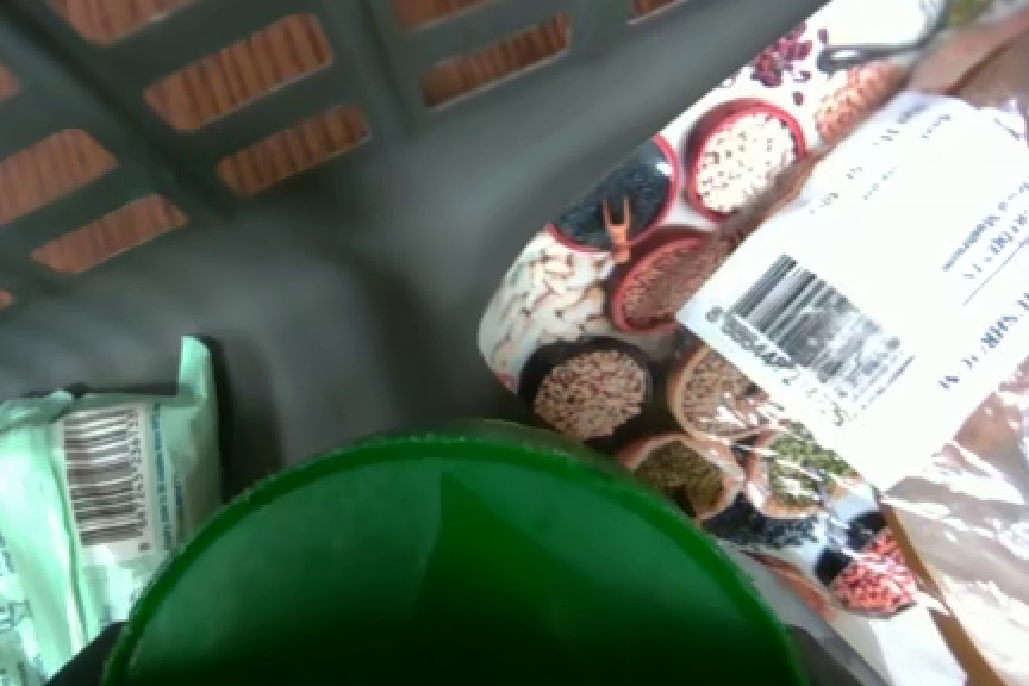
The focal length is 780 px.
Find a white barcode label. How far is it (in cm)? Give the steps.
Location: (906, 282)
Endpoints: (811, 179), (1011, 370)
Size in the image = √((1011 − 811)² + (370 − 179)²) = 277 px
Real size ≈ 3.9 cm
Depth = focal length × real size ÷ size in the image = 780 × 3.9 ÷ 277 = 11.0 cm
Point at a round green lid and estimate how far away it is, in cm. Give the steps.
Location: (448, 637)
Endpoints: (125, 631), (782, 631)
Size in the image = 782 − 125 = 657 px
Real size ≈ 5.9 cm
Depth = focal length × real size ÷ size in the image = 780 × 5.9 ÷ 657 = 7.0 cm
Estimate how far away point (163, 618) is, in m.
0.070
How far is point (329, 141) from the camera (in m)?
0.133
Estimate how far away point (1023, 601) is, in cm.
10.8
